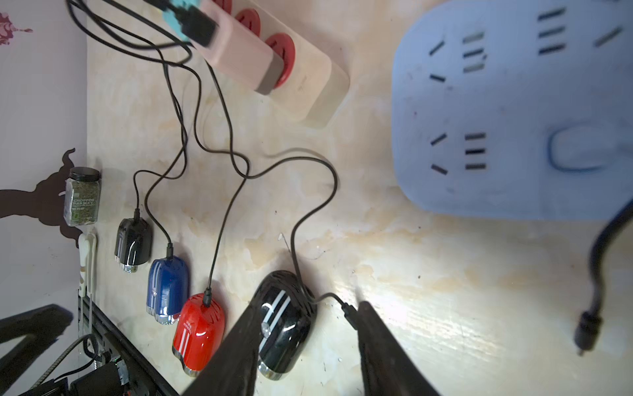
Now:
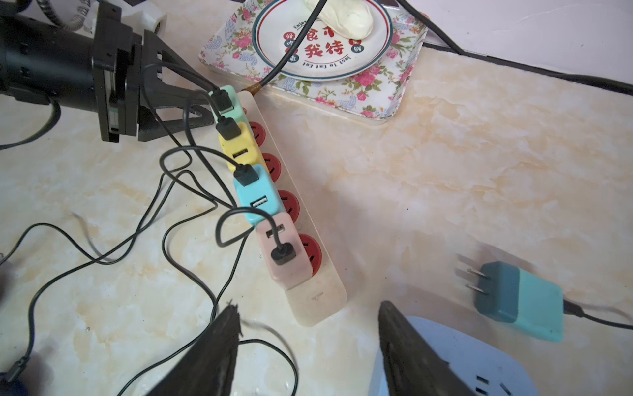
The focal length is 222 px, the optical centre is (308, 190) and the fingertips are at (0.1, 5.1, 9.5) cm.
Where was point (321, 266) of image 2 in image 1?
[296, 53]
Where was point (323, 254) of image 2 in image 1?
[294, 40]
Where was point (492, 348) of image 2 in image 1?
out of view
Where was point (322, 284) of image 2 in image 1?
[304, 68]
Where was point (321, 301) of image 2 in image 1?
[307, 85]
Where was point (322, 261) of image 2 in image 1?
[296, 47]
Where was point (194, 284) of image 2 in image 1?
[228, 156]
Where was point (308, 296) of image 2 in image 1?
[294, 90]
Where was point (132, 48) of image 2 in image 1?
out of view
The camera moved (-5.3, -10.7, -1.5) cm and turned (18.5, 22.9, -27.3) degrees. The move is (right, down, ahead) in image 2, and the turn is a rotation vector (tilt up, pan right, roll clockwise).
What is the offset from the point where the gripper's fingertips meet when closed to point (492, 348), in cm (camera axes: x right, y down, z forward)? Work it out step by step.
Same point in image 1: out of view, so can't triangulate
Estimated depth ≈ 15.6 cm
Right of the camera ≈ 13.0 cm
Down from the camera ≈ 10.4 cm
Offset = (right, down, depth) - fingertips = (13.0, 10.4, 15.6) - (0.1, 5.1, 9.5) = (12.9, 5.3, 6.1) cm
Between the fingers? no
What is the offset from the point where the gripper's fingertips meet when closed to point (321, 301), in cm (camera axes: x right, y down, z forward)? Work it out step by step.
Same point in image 1: (307, 85)
Lens distortion: small, but non-square pixels can throw off triangulation
Estimated depth ≈ 17.6 cm
Right of the camera ≈ 1.0 cm
Down from the camera ≈ 8.2 cm
Offset = (right, down, depth) - fingertips = (1.0, 8.2, 17.6) - (0.1, 5.1, 9.5) = (0.9, 3.1, 8.1) cm
Between the fingers? no
